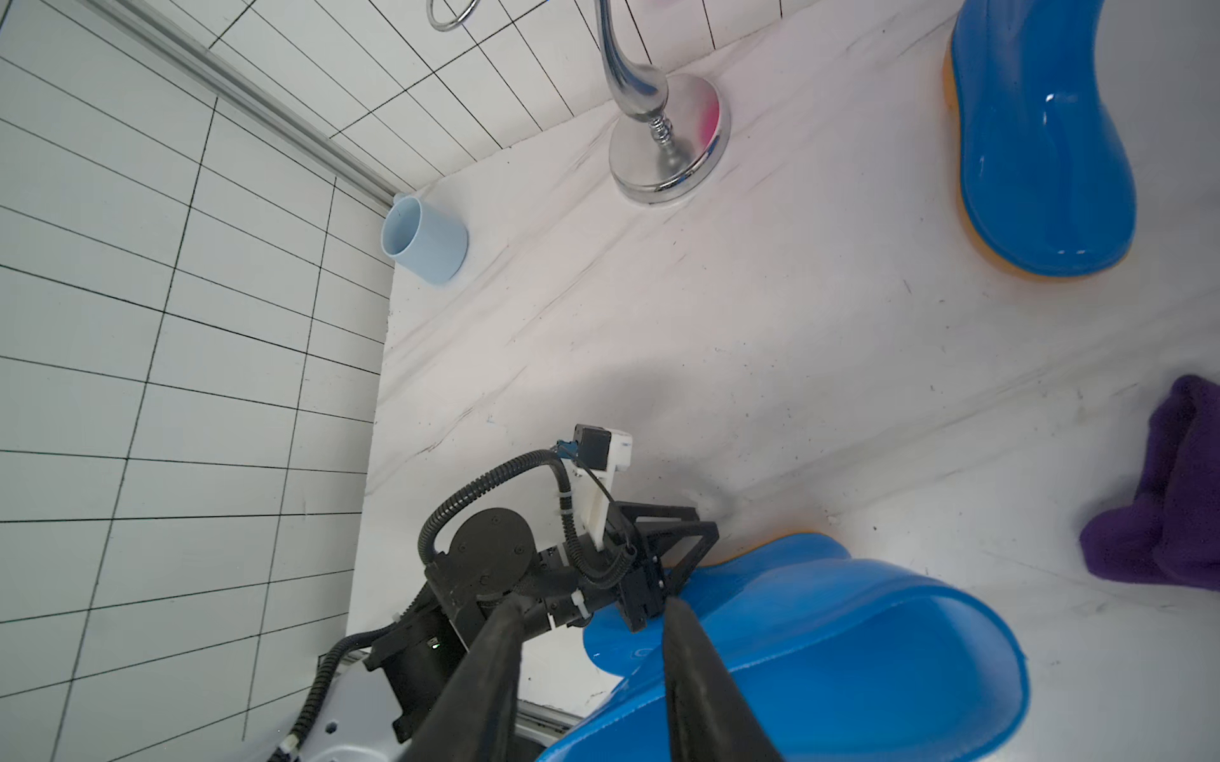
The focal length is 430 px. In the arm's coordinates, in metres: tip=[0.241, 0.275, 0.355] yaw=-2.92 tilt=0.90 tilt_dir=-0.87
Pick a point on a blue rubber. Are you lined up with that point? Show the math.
Blue rubber: pixel (1048, 186)
Spot straight below the gripper: (788, 551)
Offset right in the image ≈ 0.205 m
Offset up in the image ≈ 0.237 m
Image right, in the arm's axes = (cos(yaw), sin(yaw)) = (cos(-2.92), sin(-2.92)) = (-0.976, -0.220)
Image up, in the arm's axes = (-sin(yaw), cos(yaw)) = (0.220, -0.976)
Move = offset right × image right + offset up × image up = 0.205 × (-0.976, -0.220) + 0.237 × (0.220, -0.976) = (-0.148, -0.276) m
Goal = tip + move = (0.241, 0.275) + (-0.148, -0.276) = (0.093, -0.001) m
Distance to move = √((-0.148)² + (-0.276)²) = 0.313 m
Lined up (within 0.02 m)? 0.313 ≥ 0.02, so no
